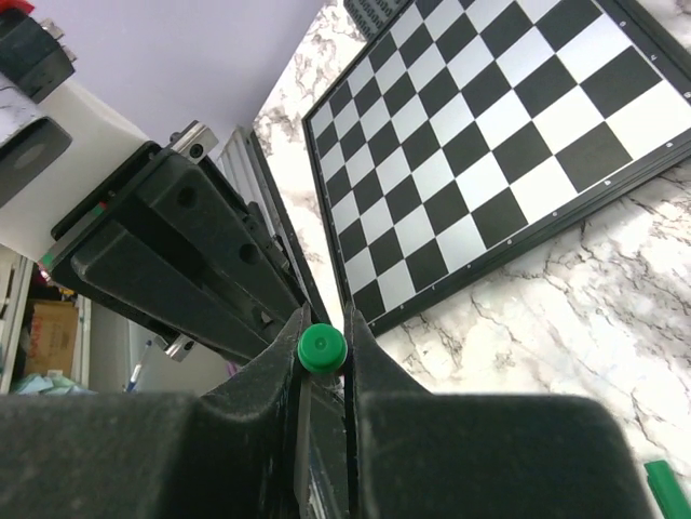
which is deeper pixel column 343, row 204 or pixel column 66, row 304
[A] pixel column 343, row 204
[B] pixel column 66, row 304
B
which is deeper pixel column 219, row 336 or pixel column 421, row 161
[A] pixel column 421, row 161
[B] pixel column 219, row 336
A
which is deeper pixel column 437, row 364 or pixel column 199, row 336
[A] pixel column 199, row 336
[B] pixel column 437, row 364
B
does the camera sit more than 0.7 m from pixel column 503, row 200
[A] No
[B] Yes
A
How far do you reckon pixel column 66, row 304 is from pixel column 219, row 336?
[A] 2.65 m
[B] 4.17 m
A
